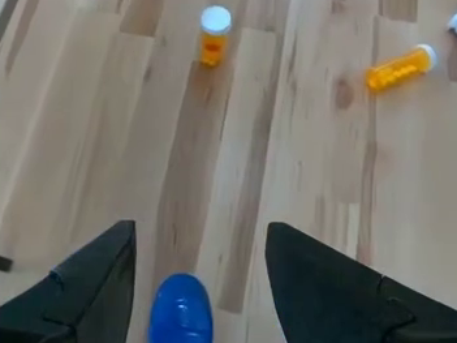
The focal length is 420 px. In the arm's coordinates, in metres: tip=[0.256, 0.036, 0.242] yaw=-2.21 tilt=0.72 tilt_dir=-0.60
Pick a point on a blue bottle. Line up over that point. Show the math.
Blue bottle: pixel (181, 330)
Going straight down, the gripper lands at: (196, 296)
Offset right in the picture ≈ -0.009 m
Offset up in the picture ≈ -0.021 m
Picture right, in the arm's axes = (cos(yaw), sin(yaw)) = (cos(-2.21), sin(-2.21)) = (-0.597, -0.803)
Picture up, in the arm's axes = (-sin(yaw), cos(yaw)) = (0.803, -0.597)
Move = offset right × picture right + offset up × picture up = -0.009 × (-0.597, -0.803) + (-0.021) × (0.803, -0.597) = (-0.011, 0.020) m
Goal = tip + move = (0.256, 0.036) + (-0.011, 0.020) = (0.245, 0.056) m
Length of the move = √((-0.011)² + 0.020²) = 0.023 m
Lined up before moving (within 0.02 m)? 0.023 ≥ 0.02, so no
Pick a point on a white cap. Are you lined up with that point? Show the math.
White cap: pixel (215, 20)
Going straight down, the gripper lands at: (196, 296)
Offset right in the picture ≈ 0.022 m
Offset up in the picture ≈ 0.233 m
Picture right, in the arm's axes = (cos(yaw), sin(yaw)) = (cos(-2.21), sin(-2.21)) = (-0.597, -0.803)
Picture up, in the arm's axes = (-sin(yaw), cos(yaw)) = (0.803, -0.597)
Move = offset right × picture right + offset up × picture up = 0.022 × (-0.597, -0.803) + 0.233 × (0.803, -0.597) = (0.174, -0.157) m
Goal = tip + move = (0.256, 0.036) + (0.174, -0.157) = (0.430, -0.121) m
Length of the move = √(0.174² + (-0.157)²) = 0.234 m
Lined up (within 0.02 m)? 0.234 ≥ 0.02, so no
